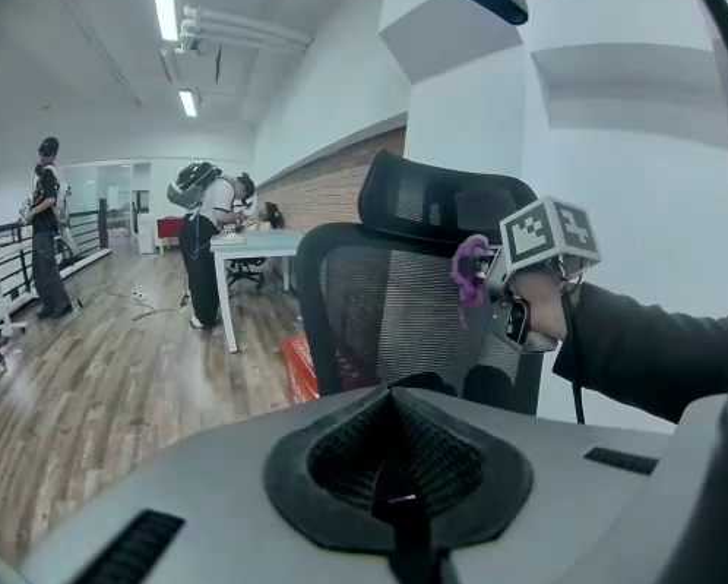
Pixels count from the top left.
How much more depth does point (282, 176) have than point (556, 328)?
Taking point (556, 328) as the reference, point (282, 176) is farther away by 96.5 in.
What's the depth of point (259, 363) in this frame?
The distance from the camera to point (259, 363) is 56.3 in.
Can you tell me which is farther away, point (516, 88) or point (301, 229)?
Seen from the camera, of point (516, 88) and point (301, 229) the further one is point (301, 229).
